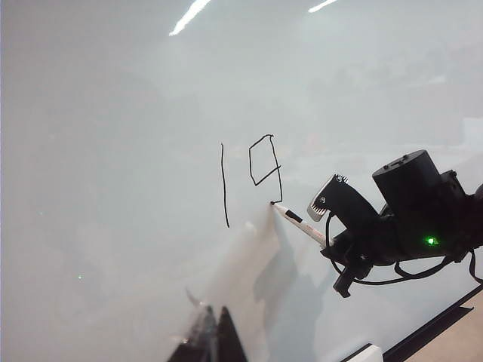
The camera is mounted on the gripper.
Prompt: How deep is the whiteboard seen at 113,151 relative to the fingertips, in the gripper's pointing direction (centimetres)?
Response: 33.9

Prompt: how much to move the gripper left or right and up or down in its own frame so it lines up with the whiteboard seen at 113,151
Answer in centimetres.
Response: 16.6 to the left and 10.0 down

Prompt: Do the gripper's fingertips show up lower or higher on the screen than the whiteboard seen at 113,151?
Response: lower

